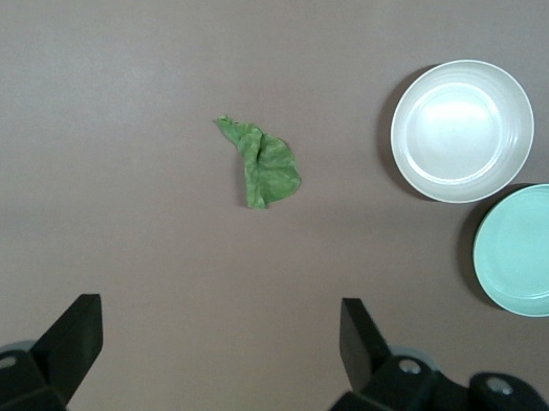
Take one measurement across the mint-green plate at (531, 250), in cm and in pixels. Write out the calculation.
Actual span: about 19.3 cm
Edges: (525, 187), (525, 316)
Apparent span = 316 - 187 = 129 px
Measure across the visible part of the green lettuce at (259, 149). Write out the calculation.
Actual span: about 11.7 cm
Edges: (249, 123), (278, 199)
Apparent span = sqrt((278 - 249)^2 + (199 - 123)^2) = 81 px
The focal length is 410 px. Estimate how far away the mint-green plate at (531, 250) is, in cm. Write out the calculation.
Distance = focal length * actual span / apparent span = 410 * 19.3 / 129 = 61.3 cm
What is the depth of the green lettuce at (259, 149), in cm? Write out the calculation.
Distance = focal length * actual span / apparent span = 410 * 11.7 / 81 = 59.2 cm
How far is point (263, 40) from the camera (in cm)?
56.6
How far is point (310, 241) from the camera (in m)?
0.601
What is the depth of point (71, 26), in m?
0.564
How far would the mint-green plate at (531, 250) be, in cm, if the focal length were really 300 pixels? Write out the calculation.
Distance = focal length * actual span / apparent span = 300 * 19.3 / 129 = 44.9 cm
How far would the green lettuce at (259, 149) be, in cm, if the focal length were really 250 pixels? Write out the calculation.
Distance = focal length * actual span / apparent span = 250 * 11.7 / 81 = 36.1 cm
